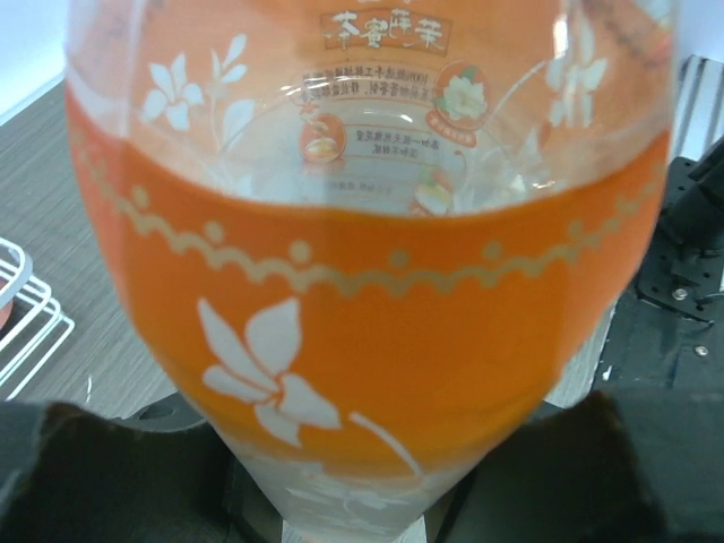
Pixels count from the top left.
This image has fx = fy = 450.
The camera is separated from the spot at column 25, row 155 by 0.504 metres.
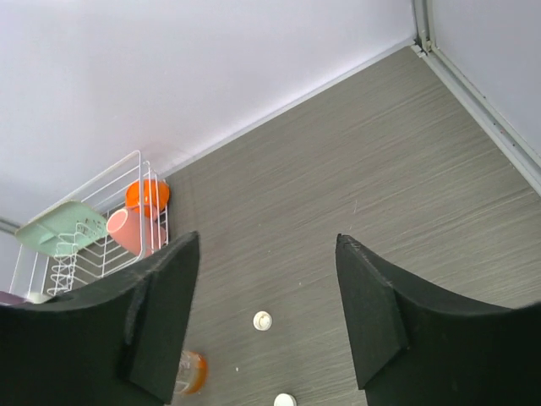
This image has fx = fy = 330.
The camera is separated from the spot at column 166, row 393 by 0.100 metres.
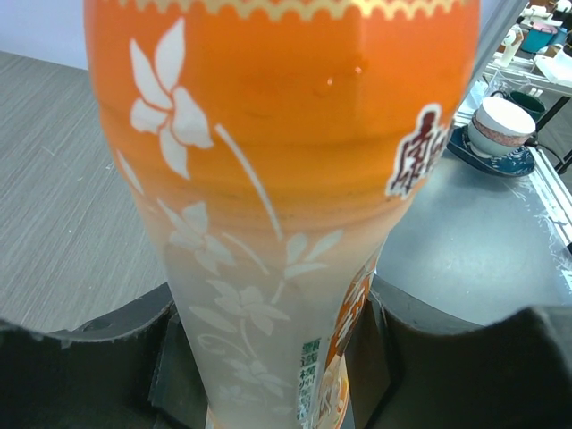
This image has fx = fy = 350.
The camera is separated from the spot at column 459, row 192 by 0.678 metres.
